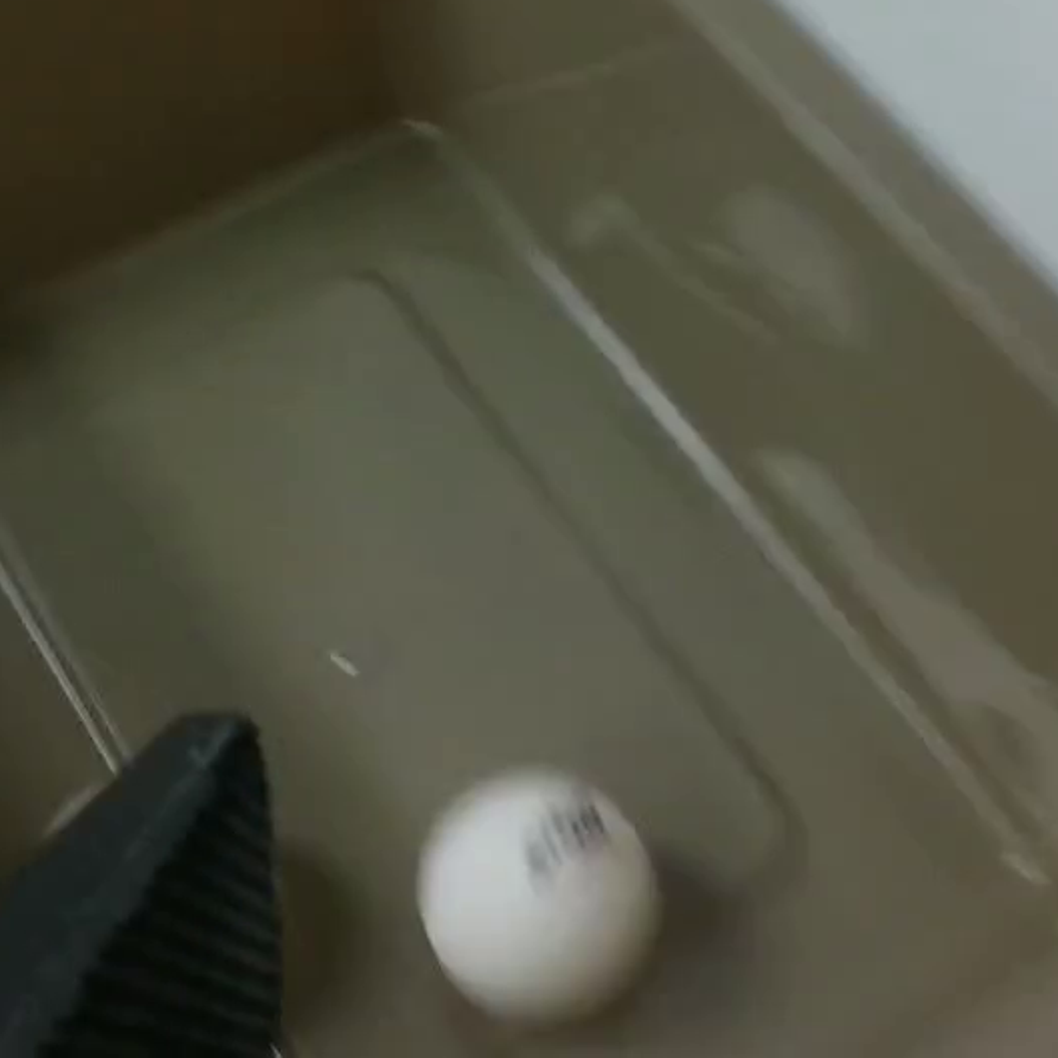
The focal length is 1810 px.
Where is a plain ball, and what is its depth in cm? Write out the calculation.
Position in the image: (536, 874)
Endpoints: (433, 949), (643, 845)
Span in the image = √((643 - 433)² + (949 - 845)²) = 234 px
True span ≈ 3.9 cm
Distance from the camera = focal length · true span / span in the image = 1810 · 3.9 / 234 = 30.2 cm
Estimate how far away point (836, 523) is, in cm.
34.1
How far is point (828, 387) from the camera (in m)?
0.319
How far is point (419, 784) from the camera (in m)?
0.335
